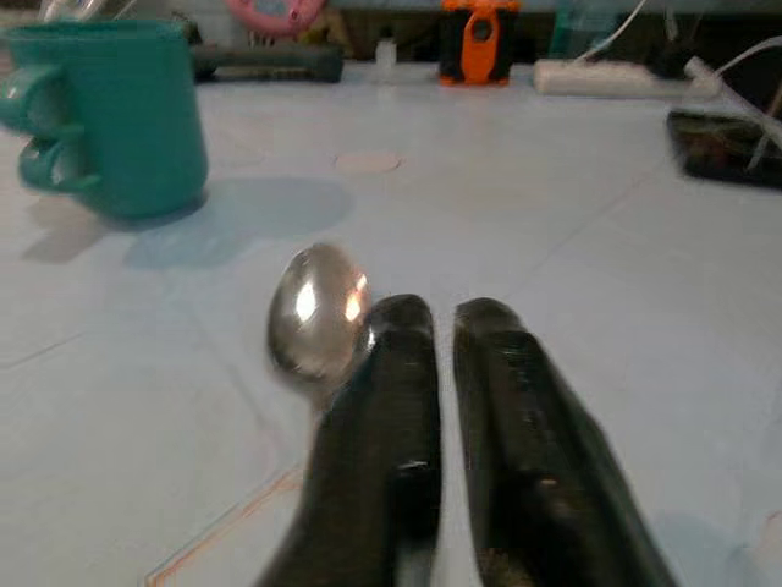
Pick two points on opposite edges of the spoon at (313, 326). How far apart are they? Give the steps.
Physical size ≈ 5.1 cm
Edges: (280, 369), (360, 269)
Size in the image = √((360 − 280)² + (369 − 269)²) = 128 px
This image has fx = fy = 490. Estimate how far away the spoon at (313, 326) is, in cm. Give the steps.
Distance from the camera = focal length × physical size ÷ size in the image = 490 × 5.1 ÷ 128 = 19.5 cm
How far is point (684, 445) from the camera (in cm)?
15.8
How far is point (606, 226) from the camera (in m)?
0.285
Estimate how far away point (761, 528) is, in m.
0.136
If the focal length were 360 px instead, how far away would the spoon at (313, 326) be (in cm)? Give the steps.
Distance from the camera = focal length × physical size ÷ size in the image = 360 × 5.1 ÷ 128 = 14.3 cm
